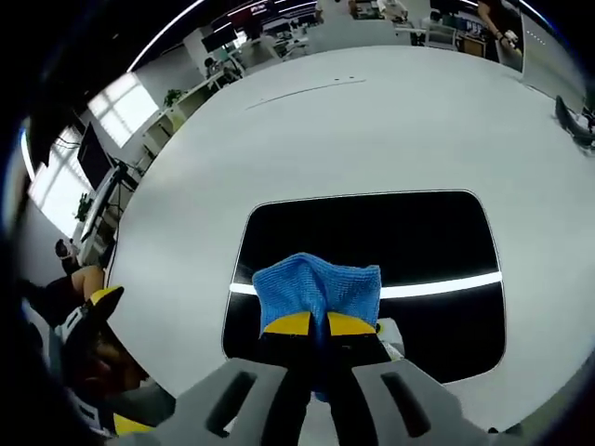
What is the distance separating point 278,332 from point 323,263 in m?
0.048

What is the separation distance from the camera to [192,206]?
264 mm

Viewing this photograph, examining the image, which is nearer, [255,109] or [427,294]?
[427,294]

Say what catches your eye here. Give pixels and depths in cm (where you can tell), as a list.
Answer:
- mirror (438, 231)
- bunched blue cleaning cloth (315, 278): 11.6 cm
- white table (371, 121): 24.1 cm

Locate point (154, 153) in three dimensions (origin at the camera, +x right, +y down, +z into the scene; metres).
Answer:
(-3.687, -1.745, 3.393)

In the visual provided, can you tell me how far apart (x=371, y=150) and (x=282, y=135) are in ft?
0.490

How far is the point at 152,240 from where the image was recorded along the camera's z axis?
266 millimetres

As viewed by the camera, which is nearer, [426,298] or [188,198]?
[426,298]

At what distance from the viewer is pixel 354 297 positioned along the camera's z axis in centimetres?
10.8

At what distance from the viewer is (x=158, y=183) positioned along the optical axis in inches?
15.31

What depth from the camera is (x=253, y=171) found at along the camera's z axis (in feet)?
0.837

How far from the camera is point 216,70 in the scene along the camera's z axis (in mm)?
2815

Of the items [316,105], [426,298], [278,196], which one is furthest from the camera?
[316,105]

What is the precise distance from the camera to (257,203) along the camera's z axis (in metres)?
0.217

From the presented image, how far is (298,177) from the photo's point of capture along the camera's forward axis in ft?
0.719

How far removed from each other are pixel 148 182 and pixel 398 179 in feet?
2.128

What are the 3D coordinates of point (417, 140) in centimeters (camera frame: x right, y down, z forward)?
(13.6, -10.5, 19.7)

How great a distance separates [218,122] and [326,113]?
13.29 inches
